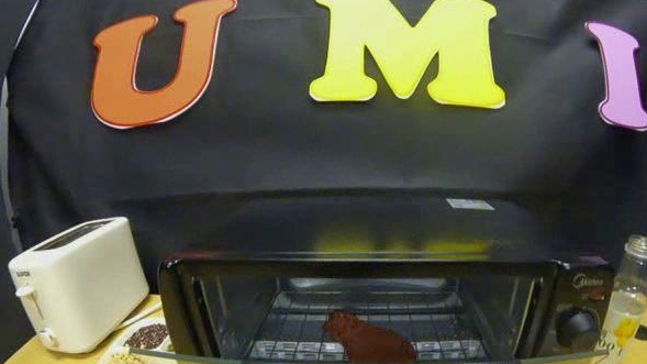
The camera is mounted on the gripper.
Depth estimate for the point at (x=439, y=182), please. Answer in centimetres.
54.0 cm

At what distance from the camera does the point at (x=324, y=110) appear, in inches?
21.8 in

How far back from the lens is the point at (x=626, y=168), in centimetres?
50.2 cm

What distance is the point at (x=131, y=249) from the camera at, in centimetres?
49.7 cm

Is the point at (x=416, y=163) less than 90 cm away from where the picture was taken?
yep

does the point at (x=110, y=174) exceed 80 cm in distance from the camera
nope

